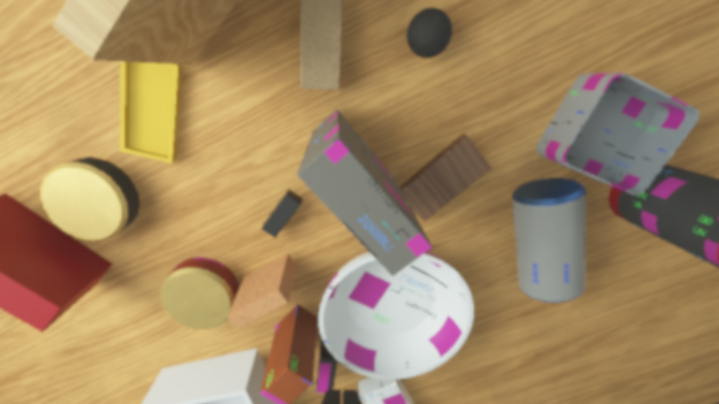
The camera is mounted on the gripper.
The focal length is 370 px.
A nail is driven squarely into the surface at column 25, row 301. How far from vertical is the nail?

About 0°.

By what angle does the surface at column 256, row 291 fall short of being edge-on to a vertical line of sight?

About 1°.

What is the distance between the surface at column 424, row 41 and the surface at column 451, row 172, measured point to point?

About 13 cm.

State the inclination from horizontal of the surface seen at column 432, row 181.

About 0°.

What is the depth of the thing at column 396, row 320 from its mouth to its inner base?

About 4 cm.

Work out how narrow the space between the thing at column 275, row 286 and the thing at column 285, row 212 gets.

About 3 cm.

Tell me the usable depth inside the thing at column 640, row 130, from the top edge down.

About 5 cm.

